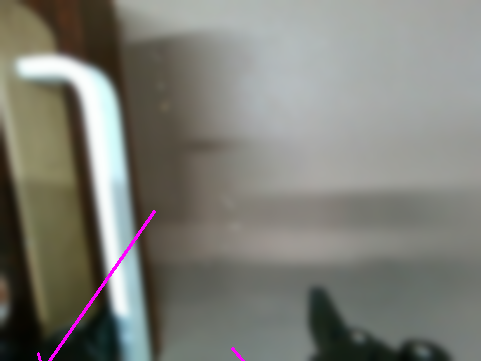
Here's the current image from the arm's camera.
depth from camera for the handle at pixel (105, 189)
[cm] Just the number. 11.6
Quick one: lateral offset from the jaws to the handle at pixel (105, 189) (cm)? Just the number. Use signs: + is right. -4.5
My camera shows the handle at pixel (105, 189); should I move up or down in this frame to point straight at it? up
